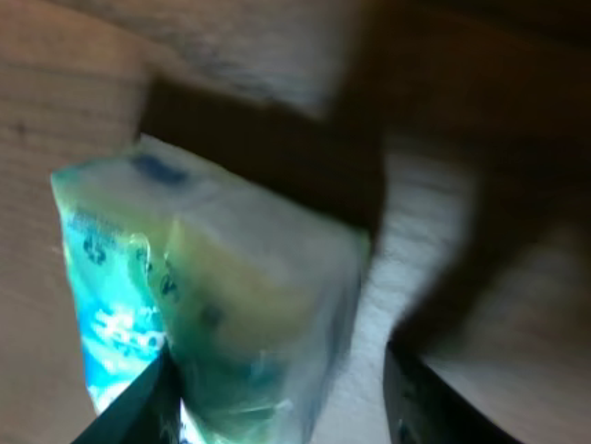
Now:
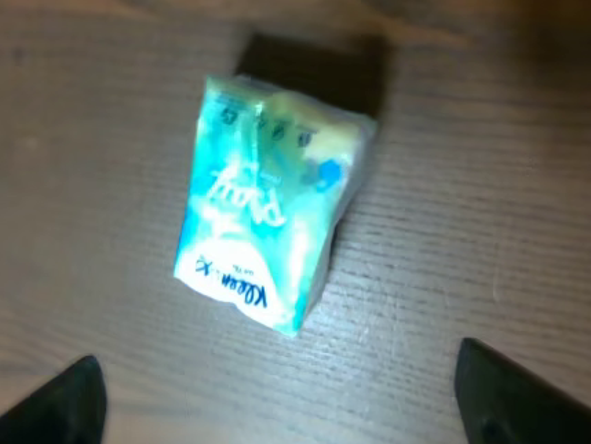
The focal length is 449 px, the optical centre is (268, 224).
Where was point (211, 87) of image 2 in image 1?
moved
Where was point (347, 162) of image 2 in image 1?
moved
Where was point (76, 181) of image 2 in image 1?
hidden
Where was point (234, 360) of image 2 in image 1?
out of view
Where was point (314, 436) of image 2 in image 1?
out of view
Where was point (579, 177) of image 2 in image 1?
out of view
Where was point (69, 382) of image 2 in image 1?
on the gripper
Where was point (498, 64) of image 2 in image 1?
out of view
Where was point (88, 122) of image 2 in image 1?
hidden
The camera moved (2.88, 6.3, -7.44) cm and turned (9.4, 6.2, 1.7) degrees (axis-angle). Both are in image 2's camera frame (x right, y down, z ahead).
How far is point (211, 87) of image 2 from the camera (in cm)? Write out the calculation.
In image 1: it moved, so can't triangulate
Estimated depth ≈ 13.1 cm
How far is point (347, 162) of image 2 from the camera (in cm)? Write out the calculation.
In image 1: it moved, so can't triangulate
Estimated depth ≈ 12.0 cm
